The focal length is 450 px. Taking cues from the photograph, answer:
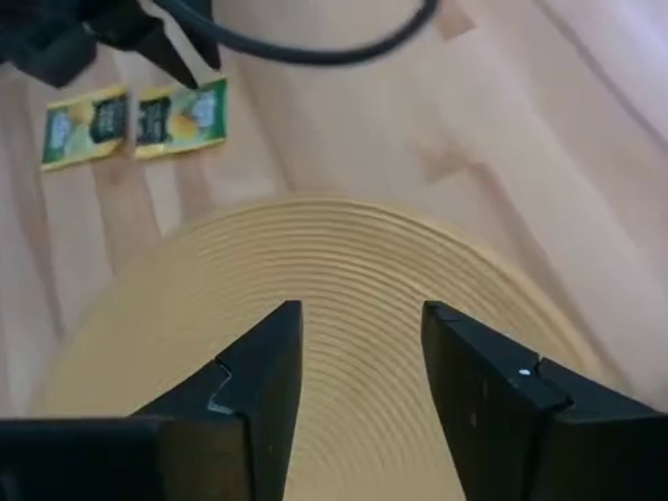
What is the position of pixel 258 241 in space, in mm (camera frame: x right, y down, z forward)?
(-50, -6, 300)

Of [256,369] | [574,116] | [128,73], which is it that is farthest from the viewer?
[128,73]

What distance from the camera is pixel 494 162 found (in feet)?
0.934

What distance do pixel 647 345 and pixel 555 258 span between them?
6.2 centimetres

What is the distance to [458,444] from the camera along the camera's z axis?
8.8 cm

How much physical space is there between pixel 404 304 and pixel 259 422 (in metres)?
0.212

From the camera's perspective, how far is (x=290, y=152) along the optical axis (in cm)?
31.8

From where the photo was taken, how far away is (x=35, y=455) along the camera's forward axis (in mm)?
34

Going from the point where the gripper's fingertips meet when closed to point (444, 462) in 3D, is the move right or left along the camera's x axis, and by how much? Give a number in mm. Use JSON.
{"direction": "right", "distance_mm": 49}

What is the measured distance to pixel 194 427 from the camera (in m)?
0.040

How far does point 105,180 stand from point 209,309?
0.144 metres

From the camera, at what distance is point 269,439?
6.9cm

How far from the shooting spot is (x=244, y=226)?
0.306 metres

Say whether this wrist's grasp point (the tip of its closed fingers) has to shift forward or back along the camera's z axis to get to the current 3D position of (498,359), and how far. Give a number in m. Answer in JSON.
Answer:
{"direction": "back", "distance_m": 0.034}

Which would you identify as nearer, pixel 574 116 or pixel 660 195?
pixel 660 195

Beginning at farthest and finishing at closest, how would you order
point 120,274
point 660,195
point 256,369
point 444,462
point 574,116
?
point 120,274 → point 574,116 → point 660,195 → point 444,462 → point 256,369

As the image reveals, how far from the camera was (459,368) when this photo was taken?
0.281 ft

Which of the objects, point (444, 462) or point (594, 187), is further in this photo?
point (594, 187)

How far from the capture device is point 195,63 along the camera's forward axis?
0.364 m

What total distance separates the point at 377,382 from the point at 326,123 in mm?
178

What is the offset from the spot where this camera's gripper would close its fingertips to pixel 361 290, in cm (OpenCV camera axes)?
(0.7, 0.6, 16.6)

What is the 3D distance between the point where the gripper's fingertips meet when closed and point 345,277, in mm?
170

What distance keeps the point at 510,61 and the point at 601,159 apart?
0.296ft

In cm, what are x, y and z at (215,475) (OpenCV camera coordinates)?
(-1.2, 2.2, 4.5)

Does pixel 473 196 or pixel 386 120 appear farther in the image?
pixel 386 120

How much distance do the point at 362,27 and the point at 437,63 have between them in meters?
0.068

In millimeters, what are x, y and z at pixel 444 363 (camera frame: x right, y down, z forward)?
(23, 23, 94)
